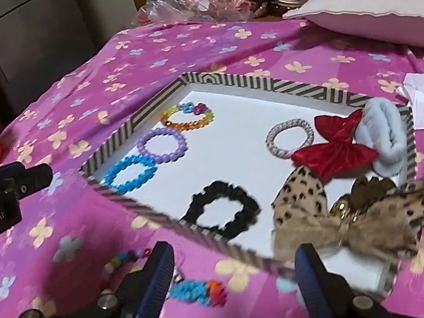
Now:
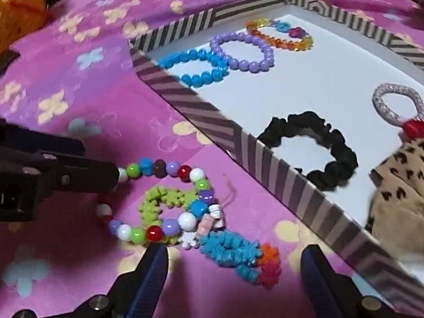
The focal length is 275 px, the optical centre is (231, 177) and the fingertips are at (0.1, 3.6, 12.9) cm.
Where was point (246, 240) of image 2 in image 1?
[198, 282]
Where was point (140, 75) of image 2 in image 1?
[96, 190]
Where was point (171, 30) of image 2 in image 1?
[106, 148]
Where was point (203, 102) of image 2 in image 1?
[142, 205]
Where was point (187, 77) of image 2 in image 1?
[129, 182]
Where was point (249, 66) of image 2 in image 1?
[169, 157]
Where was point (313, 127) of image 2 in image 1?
[222, 191]
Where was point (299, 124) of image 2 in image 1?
[212, 193]
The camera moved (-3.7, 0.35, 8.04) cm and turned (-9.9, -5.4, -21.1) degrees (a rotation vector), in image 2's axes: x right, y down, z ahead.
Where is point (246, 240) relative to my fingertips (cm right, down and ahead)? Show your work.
Same point in image 1: (198, 282)
Lens distortion: too large to triangulate
Estimated depth ≈ 13.8 cm
Right of the camera = (x - centre x) × depth / focal length = (246 - 231) × 13.8 / 275 = 0.8 cm
Down from the camera = (y - centre y) × depth / focal length = (240 - 177) × 13.8 / 275 = 3.2 cm
Offset = (right, down, depth) - fingertips = (0.8, 3.2, 13.8) - (0.1, 3.6, 12.9) = (0.7, -0.4, 0.9) cm
Between the fingers? maybe
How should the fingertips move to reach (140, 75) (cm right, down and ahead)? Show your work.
Same point in image 1: (96, 190)
Lens distortion: too large to triangulate
Estimated depth ≈ 22.9 cm
Right of the camera ≈ -8.3 cm
Down from the camera ≈ -9.4 cm
Offset = (right, down, depth) - fingertips = (-8.3, -9.4, 22.9) - (0.1, 3.6, 12.9) = (-8.4, -13.0, 10.0) cm
Between the fingers? no
